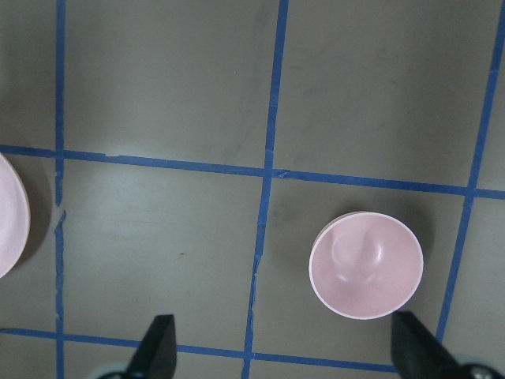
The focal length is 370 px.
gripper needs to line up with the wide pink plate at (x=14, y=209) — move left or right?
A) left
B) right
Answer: A)
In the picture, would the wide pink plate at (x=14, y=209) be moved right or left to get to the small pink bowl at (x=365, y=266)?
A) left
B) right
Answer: B)
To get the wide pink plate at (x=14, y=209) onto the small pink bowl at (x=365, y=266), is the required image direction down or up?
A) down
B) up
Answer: A)
